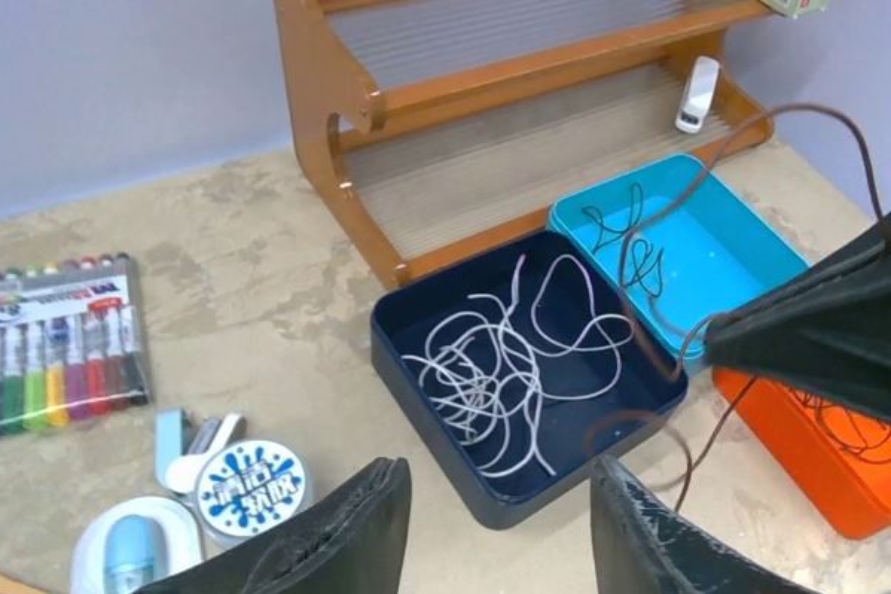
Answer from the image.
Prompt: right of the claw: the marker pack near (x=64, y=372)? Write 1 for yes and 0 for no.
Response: 0

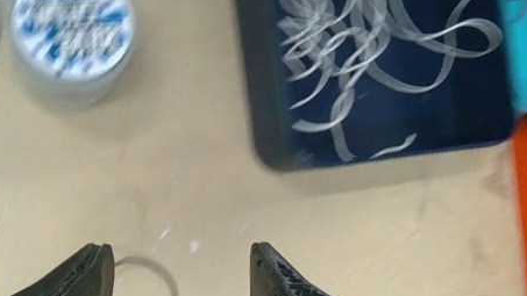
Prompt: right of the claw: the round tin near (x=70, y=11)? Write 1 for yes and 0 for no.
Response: 0

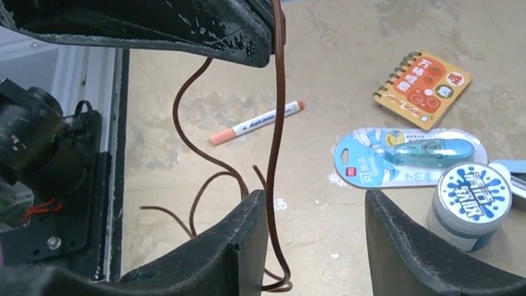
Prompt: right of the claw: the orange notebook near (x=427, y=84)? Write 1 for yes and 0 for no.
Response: 1

